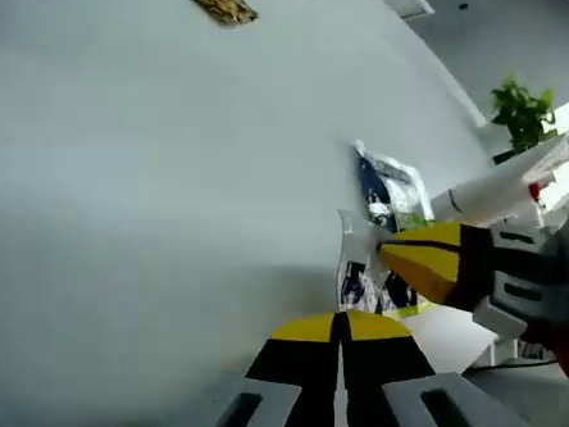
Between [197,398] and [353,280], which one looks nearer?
[197,398]

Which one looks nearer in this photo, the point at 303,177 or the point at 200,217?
the point at 200,217

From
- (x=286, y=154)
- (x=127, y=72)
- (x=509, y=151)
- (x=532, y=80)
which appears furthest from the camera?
(x=532, y=80)

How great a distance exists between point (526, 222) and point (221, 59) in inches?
12.65

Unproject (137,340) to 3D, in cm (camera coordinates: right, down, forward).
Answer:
(-6.5, 5.4, 9.6)

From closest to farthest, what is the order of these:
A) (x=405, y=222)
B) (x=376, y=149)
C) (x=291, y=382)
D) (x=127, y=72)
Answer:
1. (x=291, y=382)
2. (x=127, y=72)
3. (x=405, y=222)
4. (x=376, y=149)

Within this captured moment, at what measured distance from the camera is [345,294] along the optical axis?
13.2 cm

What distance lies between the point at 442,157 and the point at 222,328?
1.393ft

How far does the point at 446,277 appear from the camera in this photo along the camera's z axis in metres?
0.12

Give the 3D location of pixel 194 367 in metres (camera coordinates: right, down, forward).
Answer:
(-0.043, 0.069, 0.104)

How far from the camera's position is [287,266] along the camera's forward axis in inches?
6.04

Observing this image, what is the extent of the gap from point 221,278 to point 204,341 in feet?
0.11

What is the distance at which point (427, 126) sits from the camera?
1.317ft

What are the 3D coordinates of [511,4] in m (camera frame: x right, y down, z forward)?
(2.264, -2.192, 1.394)

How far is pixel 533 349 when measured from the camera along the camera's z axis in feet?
3.68

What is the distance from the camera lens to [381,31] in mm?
499

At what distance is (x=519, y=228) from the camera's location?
0.13m

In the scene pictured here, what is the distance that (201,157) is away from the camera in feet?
0.48

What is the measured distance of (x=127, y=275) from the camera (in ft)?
0.34

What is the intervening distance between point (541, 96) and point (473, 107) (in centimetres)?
57.0

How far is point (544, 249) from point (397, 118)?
0.884 ft

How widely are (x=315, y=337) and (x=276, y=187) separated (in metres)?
0.10

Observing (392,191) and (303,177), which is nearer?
(303,177)
